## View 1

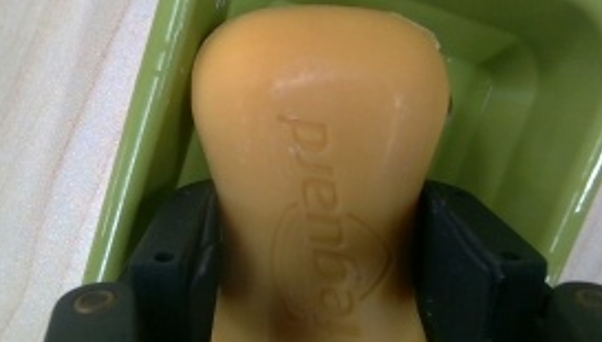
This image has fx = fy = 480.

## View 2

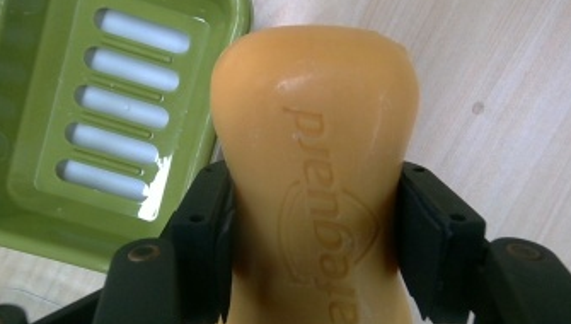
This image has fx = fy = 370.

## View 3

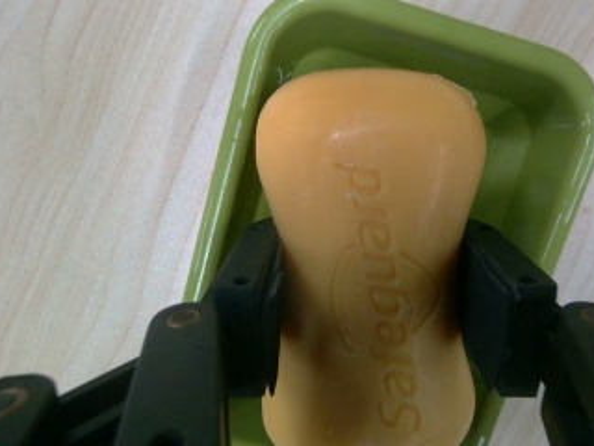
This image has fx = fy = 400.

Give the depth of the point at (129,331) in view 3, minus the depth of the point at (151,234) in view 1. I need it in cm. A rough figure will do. 7 centimeters
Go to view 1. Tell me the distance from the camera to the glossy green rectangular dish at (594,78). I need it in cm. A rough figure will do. 10 centimeters
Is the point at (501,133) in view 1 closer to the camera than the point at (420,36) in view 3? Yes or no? no
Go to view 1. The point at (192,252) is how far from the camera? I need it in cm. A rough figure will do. 8 centimeters
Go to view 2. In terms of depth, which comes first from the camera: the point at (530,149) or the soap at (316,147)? the soap at (316,147)
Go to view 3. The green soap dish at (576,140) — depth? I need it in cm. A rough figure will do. 9 centimeters
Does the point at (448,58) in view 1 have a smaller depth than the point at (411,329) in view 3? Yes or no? no
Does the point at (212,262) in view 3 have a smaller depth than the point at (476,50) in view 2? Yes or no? yes
